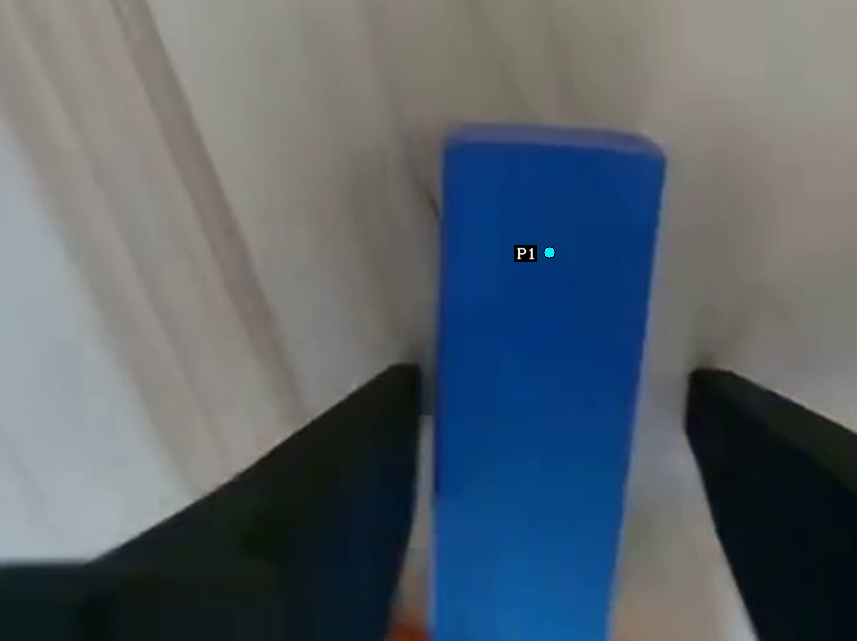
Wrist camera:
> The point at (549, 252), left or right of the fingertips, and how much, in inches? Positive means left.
0.2
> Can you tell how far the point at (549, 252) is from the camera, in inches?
3.4
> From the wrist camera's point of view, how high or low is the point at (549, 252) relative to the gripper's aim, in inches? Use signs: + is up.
1.1
